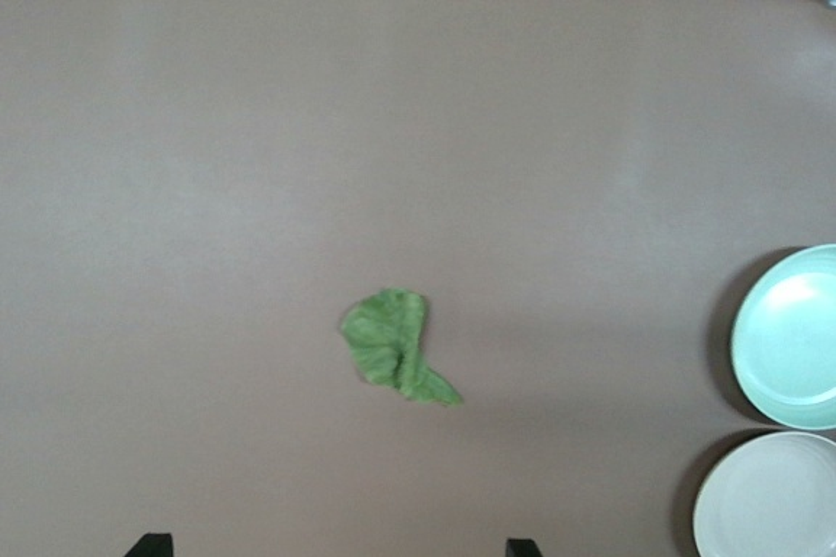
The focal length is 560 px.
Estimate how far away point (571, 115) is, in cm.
57.6
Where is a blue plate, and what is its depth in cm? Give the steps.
Location: (783, 347)
Edges: (783, 260), (783, 424)
Apparent size = 424 - 260 = 164 px
Physical size ~ 17.6 cm
Distance from the camera = focal length * physical size / apparent size = 560 * 17.6 / 164 = 60.1 cm
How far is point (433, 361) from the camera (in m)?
0.610
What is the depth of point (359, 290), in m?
0.597
